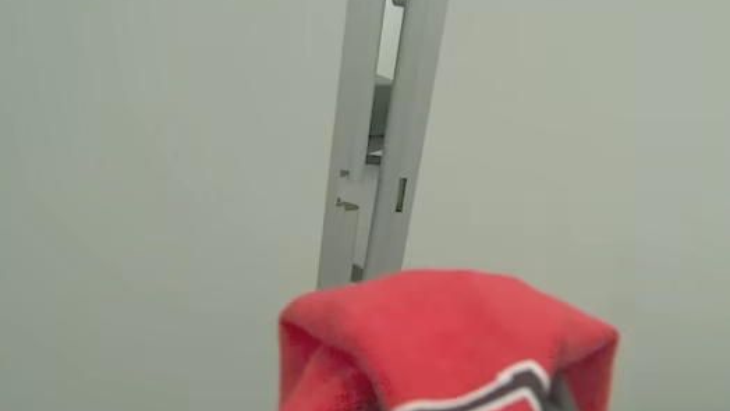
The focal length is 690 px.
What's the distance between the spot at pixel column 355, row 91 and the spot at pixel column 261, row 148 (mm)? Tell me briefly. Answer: About 103 mm apart.
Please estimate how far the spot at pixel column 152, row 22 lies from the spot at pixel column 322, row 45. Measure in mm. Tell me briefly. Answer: Looks like 142 mm.
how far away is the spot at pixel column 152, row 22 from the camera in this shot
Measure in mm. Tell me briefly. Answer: Somewhere near 625 mm.
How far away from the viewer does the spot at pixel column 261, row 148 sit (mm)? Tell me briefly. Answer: Approximately 670 mm.
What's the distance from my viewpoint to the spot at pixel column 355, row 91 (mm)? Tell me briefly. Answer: About 669 mm from the camera.
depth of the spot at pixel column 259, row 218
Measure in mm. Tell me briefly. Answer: The camera is 686 mm from the spot at pixel column 259, row 218.
